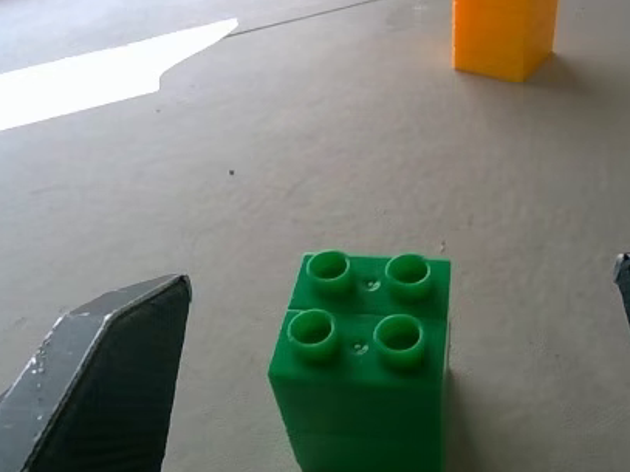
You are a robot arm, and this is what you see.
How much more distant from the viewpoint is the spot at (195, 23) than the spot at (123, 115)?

Approximately 6.4 centimeters

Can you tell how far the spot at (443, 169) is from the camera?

Approximately 20.4 centimeters

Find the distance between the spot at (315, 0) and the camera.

Approximately 33.1 centimeters

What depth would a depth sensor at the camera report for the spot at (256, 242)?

Approximately 19.0 centimeters

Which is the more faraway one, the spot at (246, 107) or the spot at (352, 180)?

The spot at (246, 107)

